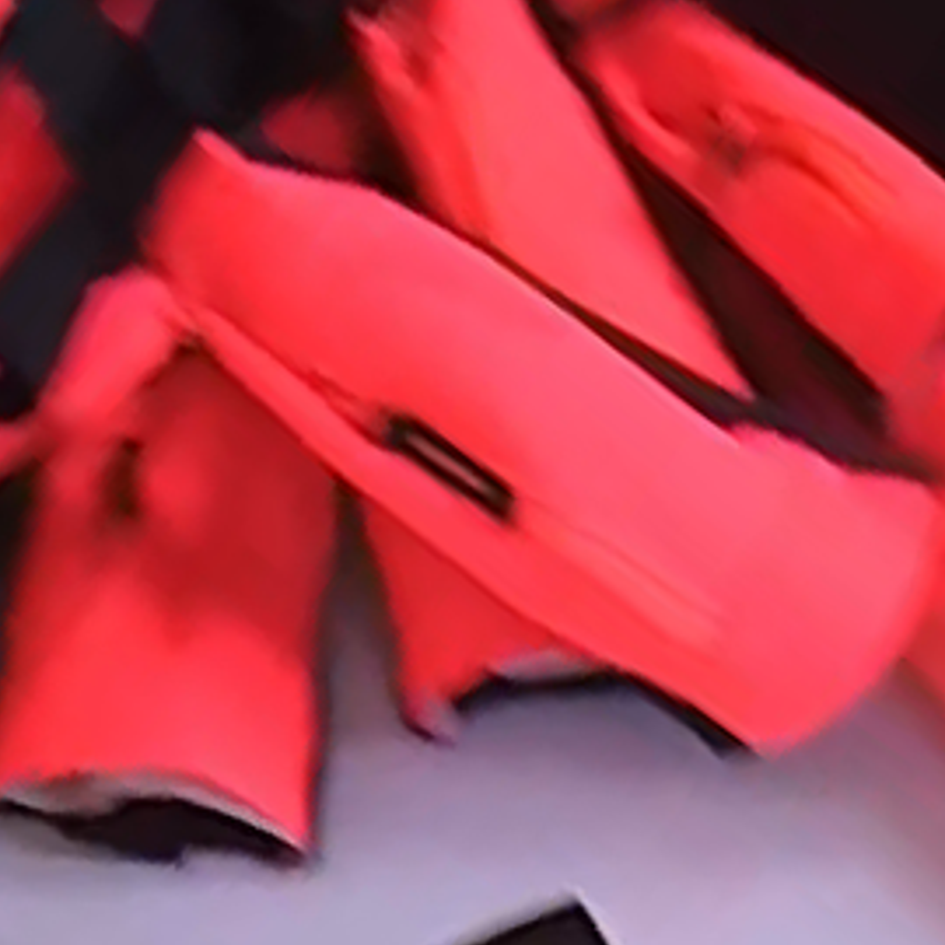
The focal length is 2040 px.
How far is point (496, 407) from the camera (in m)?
0.52
